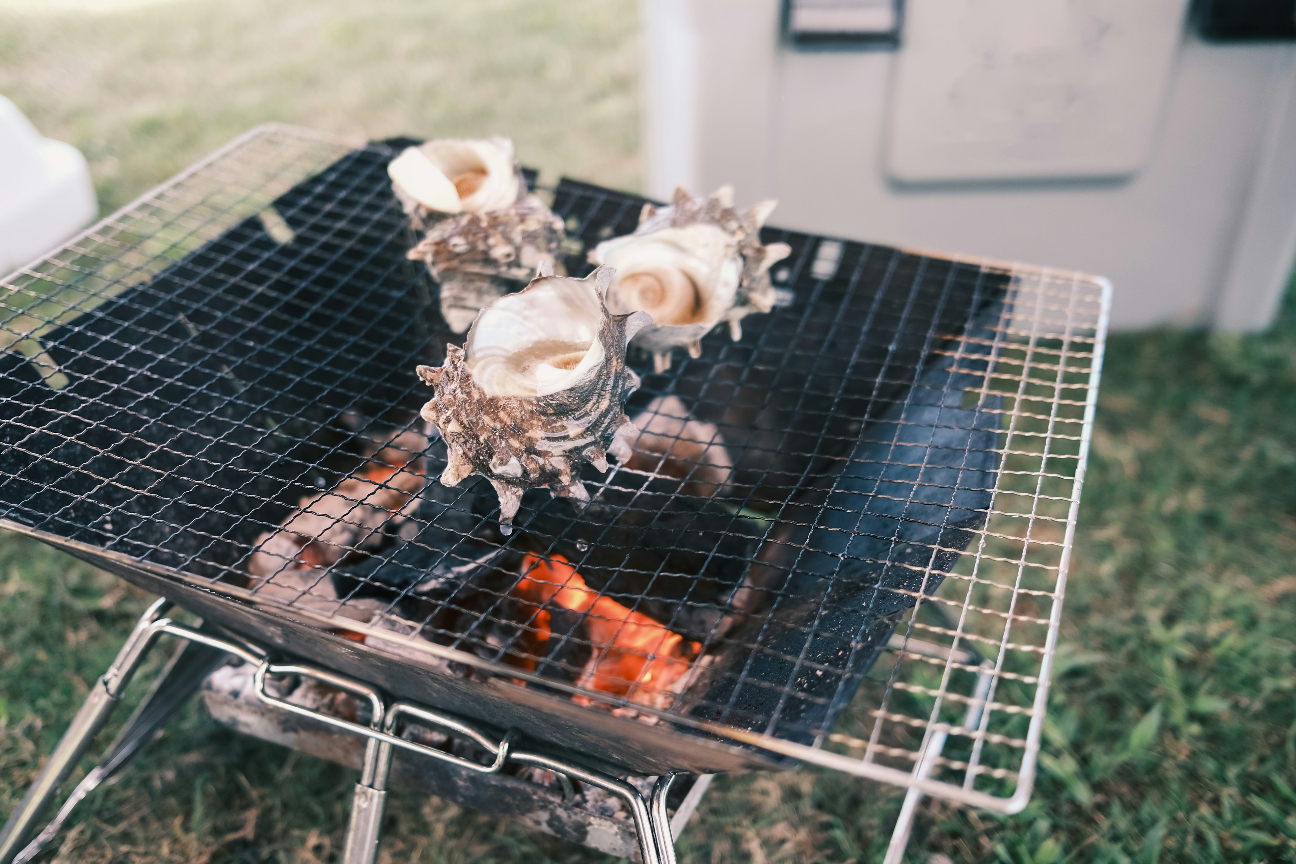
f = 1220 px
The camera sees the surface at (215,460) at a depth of 48.1 centimetres.
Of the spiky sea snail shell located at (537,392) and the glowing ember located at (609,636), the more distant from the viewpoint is the glowing ember.
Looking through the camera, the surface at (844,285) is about 57.0 centimetres away.
